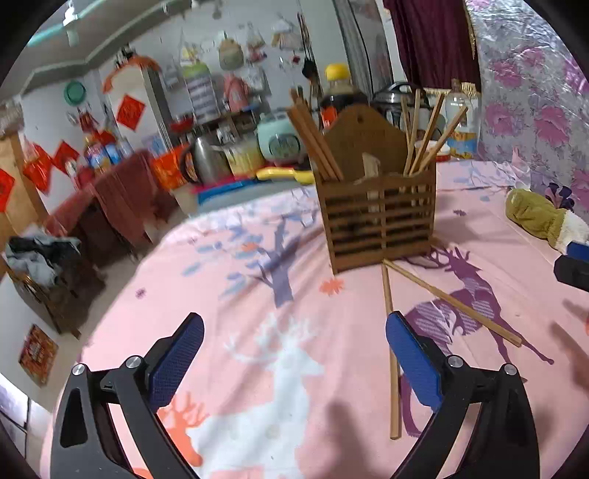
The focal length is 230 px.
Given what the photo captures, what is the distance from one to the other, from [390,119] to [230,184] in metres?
0.684

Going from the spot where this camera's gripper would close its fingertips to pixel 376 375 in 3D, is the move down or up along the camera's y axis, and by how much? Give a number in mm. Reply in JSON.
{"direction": "down", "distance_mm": 71}

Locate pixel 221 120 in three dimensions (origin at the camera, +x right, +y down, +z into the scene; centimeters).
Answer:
(-66.8, -118.2, 172.7)

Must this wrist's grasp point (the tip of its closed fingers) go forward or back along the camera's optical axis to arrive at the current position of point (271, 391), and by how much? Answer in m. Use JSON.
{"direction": "forward", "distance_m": 0.040}

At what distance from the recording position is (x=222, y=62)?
156.7 cm

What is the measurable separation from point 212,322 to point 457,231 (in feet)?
1.229

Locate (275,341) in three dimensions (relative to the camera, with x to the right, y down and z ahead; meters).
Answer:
(-0.021, 0.091, 0.217)

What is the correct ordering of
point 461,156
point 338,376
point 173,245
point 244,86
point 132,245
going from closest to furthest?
point 338,376
point 173,245
point 461,156
point 132,245
point 244,86

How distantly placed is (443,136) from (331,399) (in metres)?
0.275

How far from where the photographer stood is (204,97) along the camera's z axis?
1560 mm

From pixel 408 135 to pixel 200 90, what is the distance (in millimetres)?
2056

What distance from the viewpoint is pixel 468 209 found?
0.329 meters

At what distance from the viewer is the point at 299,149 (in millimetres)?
803

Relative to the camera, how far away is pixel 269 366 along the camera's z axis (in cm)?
19.3

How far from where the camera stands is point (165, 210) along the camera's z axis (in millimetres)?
1897

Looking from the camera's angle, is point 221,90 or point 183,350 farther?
point 221,90

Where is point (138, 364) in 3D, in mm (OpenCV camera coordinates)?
(-57, 41, 60)

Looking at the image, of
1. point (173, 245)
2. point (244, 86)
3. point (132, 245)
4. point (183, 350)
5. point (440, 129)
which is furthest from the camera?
point (244, 86)

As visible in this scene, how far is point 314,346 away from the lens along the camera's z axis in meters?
0.203

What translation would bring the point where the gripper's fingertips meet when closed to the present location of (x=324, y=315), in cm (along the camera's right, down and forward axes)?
(3.1, 3.4, 10.2)

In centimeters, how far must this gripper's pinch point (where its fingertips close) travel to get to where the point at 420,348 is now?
7.5

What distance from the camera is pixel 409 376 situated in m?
0.079

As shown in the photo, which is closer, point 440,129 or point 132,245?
point 440,129

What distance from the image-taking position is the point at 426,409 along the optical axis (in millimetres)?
123

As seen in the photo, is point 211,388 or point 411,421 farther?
point 211,388

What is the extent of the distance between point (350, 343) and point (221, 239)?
332mm

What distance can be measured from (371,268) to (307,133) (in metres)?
0.181
